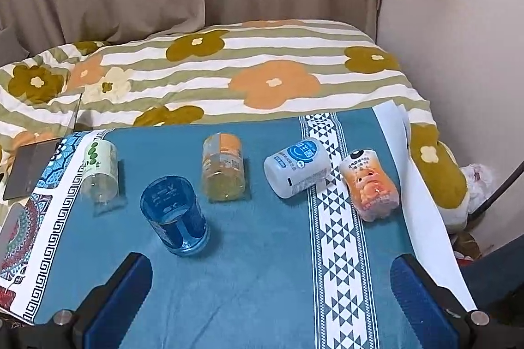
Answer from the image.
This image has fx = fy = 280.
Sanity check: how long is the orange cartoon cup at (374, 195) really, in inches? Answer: Around 3.7 in long.
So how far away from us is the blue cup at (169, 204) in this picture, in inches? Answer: Its depth is about 13.2 in.
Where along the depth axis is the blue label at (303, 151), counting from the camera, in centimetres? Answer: Roughly 36.4 cm.
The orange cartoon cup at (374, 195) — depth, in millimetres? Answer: I'd say 323 mm.
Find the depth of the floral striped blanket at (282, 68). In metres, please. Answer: That's 0.941 m.
